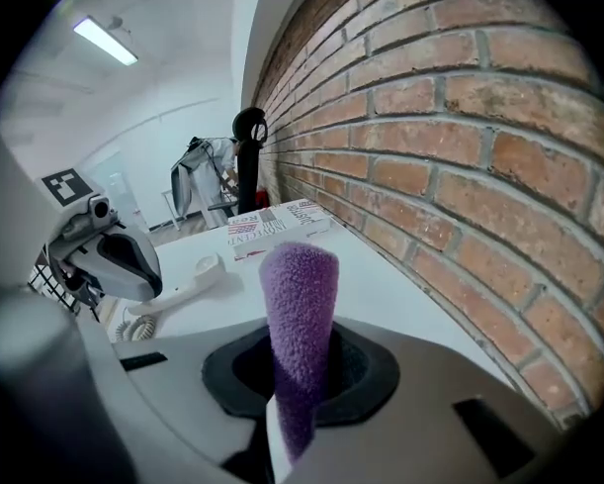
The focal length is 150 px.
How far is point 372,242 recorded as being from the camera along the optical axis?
0.996ft

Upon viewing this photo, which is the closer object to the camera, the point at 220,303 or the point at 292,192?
the point at 220,303

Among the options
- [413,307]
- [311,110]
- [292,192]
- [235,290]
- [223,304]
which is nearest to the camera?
[413,307]

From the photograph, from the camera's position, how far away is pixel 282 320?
0.219 feet

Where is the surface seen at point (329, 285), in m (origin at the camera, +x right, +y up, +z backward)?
(0.014, -0.022, -0.073)

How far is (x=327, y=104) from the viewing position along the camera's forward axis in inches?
11.20

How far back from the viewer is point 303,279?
0.226 ft

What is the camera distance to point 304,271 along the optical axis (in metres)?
0.070

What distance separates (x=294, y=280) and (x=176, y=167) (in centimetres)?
154.2

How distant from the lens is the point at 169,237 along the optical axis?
2247 mm

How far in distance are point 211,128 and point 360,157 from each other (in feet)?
10.726

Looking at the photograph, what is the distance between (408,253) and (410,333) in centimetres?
12.7

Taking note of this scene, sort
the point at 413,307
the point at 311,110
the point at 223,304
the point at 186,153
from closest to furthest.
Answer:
1. the point at 413,307
2. the point at 223,304
3. the point at 311,110
4. the point at 186,153

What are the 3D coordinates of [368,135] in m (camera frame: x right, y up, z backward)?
(0.119, 0.193, -0.223)

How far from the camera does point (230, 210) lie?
1140mm

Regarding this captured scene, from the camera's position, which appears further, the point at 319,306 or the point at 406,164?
the point at 406,164

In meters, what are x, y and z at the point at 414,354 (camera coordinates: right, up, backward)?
(0.139, -0.140, -0.132)

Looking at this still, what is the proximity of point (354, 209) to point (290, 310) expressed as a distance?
313 mm

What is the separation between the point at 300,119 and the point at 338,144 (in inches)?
10.01

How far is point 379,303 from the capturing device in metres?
0.196

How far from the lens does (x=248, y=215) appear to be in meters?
0.420

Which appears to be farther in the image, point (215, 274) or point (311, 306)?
point (215, 274)

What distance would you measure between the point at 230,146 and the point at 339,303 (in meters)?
1.570
